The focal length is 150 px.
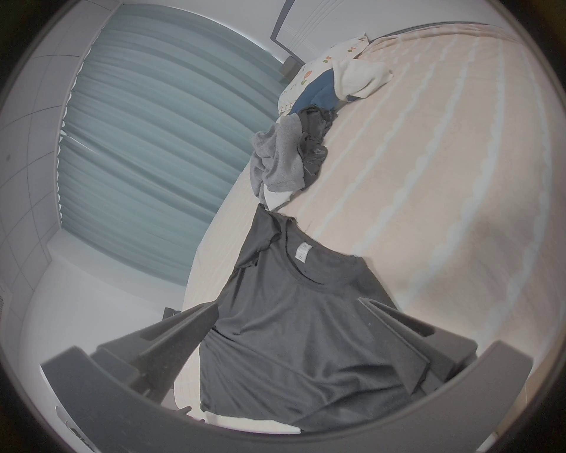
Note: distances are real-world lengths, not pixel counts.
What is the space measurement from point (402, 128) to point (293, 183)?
8.57 inches

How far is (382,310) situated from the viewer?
0.224 ft

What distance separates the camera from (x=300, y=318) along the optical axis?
0.193 m

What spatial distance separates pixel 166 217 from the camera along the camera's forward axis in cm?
156.6

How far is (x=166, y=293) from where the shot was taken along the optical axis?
2.021m

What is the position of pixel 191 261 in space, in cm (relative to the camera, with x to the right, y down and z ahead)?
(-134.3, 50.5, 202.2)

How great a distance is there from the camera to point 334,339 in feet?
0.472

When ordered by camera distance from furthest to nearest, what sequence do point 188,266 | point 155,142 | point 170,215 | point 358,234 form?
1. point 188,266
2. point 170,215
3. point 155,142
4. point 358,234

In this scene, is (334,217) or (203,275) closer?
(334,217)

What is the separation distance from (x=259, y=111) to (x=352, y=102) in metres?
1.221

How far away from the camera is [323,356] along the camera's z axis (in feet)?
0.467

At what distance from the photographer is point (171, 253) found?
6.121 ft

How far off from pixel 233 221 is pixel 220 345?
49.7 centimetres

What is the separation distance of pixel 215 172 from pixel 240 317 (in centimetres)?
148.8

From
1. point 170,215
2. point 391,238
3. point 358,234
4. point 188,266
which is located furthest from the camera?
point 188,266

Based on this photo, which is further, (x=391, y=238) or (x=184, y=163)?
(x=184, y=163)

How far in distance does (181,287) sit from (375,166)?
3049 millimetres

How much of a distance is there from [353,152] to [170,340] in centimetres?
32.6

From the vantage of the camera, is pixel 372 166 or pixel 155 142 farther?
pixel 155 142

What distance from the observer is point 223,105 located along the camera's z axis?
1.102 metres

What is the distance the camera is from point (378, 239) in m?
0.158

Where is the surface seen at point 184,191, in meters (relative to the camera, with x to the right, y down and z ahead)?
(-1.061, -0.380, 1.467)

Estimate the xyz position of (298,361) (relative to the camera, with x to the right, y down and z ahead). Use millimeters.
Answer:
(21, 177, 161)
